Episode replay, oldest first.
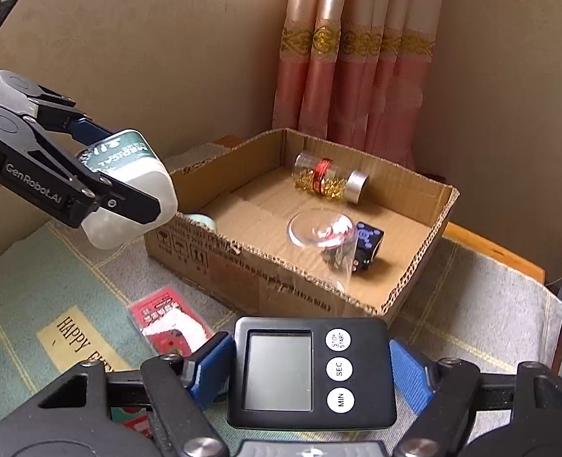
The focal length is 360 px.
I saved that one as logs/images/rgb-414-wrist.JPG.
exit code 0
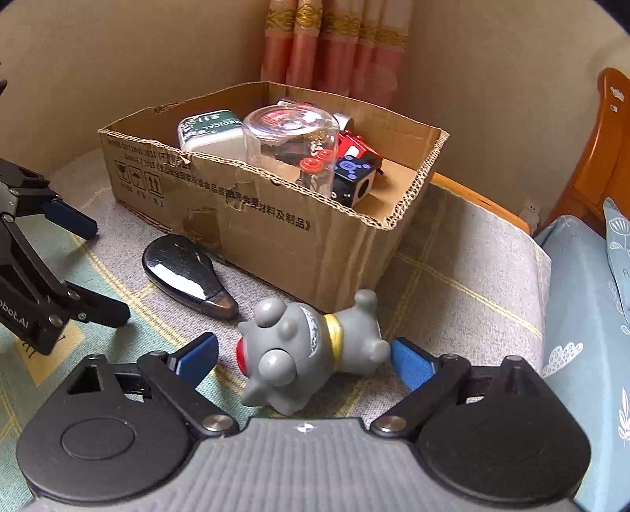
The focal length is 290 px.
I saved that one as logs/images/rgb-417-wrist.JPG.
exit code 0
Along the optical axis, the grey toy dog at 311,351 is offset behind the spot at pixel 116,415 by 6.2 cm.
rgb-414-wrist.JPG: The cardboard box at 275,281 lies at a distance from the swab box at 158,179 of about 11.3 cm.
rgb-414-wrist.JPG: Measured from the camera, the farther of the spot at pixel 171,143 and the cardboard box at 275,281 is the spot at pixel 171,143.
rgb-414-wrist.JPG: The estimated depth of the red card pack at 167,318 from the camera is 30.1 cm.
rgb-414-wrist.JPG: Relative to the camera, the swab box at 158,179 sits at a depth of 21.9 cm.
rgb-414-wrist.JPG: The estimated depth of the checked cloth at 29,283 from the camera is 32.8 cm.
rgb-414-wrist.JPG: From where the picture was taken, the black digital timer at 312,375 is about 12.6 cm away.
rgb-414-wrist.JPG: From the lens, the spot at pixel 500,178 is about 108.7 cm away.
